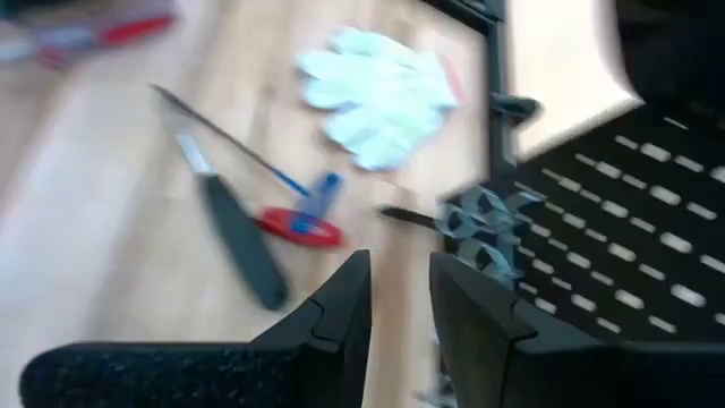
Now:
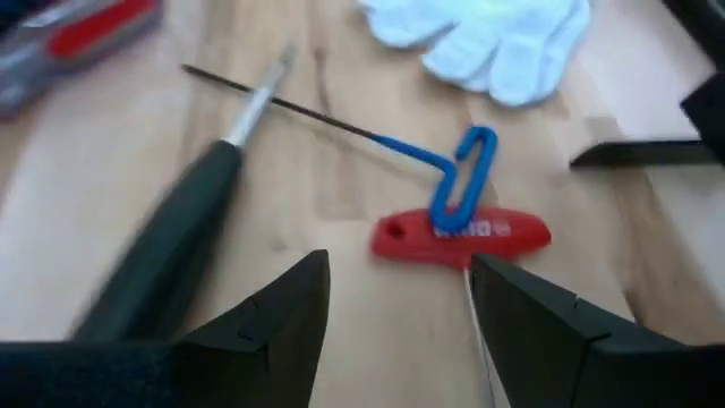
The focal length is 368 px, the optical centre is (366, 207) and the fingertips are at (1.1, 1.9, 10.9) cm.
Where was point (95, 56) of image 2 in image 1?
[125, 43]
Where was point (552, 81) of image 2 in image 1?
[396, 160]
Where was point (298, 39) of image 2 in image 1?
[257, 74]
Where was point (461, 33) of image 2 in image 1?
[356, 114]
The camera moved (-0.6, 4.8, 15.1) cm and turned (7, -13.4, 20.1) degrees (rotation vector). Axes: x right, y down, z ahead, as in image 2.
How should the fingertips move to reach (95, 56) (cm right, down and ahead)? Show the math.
In image 1: (125, 43)
Lens distortion: small
Corrected for the turn = (125, 43) rotated by (-7, 13.4, -20.1) degrees = (210, 174)
Parallax in y = 174 - 56 = 118 px
Pixels from centre = 174 - 207 = -33 px
Depth = (focal length × move down - pixels from centre × move ahead) / parallax = (368 × 4.8 - (-33) × 15.1) / 118 = (1766.4 - (-498.3)) / 118 = 2264.7 / 118 = 19.2 cm
Right of the camera ≈ -14.4 cm
Down from the camera ≈ -8.0 cm
Offset = (right, down, depth) - fingertips = (-14.4, -8.0, 19.2) - (1.1, 1.9, 10.9) = (-15.5, -9.9, 8.3) cm
Would the fingertips close on that exact spot? no
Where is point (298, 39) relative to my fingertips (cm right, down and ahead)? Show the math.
In image 1: (257, 74)
Lens distortion: small
Corrected for the turn = (257, 74) rotated by (-7, 13.4, -20.1) degrees = (318, 155)
Parallax in y = 155 - 39 = 116 px
Pixels from centre = 155 - 207 = -52 px
Depth = (focal length × move down - pixels from centre × move ahead) / parallax = (368 × 4.8 - (-52) × 15.1) / 116 = (1766.4 - (-785.2)) / 116 = 2551.6 / 116 = 22.0 cm
Right of the camera = (x - centre x) × depth / focal length = (298 - 366) × 22.0 / 368 = -4.1 cm
Down from the camera = (y - centre y) × depth / focal length = (39 - 207) × 22.0 / 368 = -10.0 cm
Offset = (right, down, depth) - fingertips = (-4.1, -10.0, 22.0) - (1.1, 1.9, 10.9) = (-5.2, -11.9, 11.1) cm
Would the fingertips close on that exact spot? no
